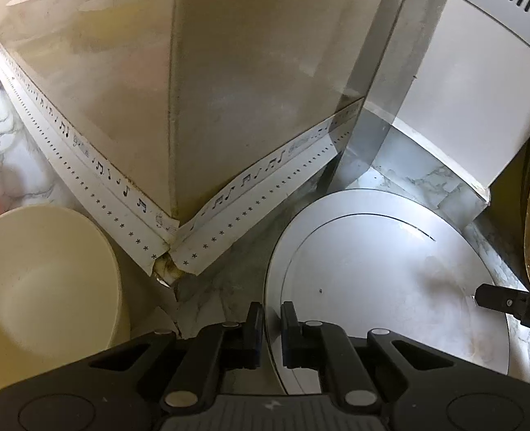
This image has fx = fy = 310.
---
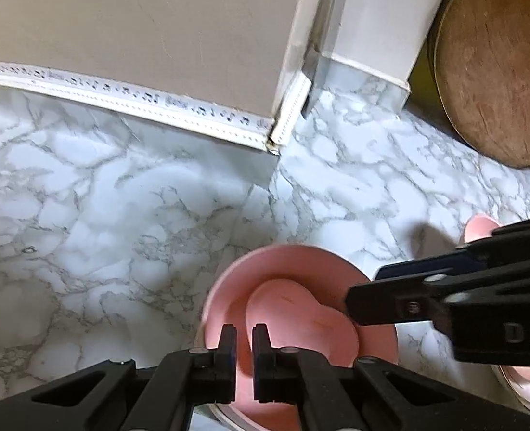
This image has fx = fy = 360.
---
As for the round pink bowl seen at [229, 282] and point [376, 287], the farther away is the round pink bowl seen at [229, 282].
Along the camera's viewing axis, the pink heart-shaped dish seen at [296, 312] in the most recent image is 21.7 centimetres out.
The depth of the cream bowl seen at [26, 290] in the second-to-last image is 15.8 centimetres.
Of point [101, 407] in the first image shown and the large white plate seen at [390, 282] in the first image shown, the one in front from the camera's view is point [101, 407] in the first image shown.
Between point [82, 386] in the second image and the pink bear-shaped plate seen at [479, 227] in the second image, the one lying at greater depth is the pink bear-shaped plate seen at [479, 227] in the second image.
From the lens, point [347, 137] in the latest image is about 45.4 centimetres away.
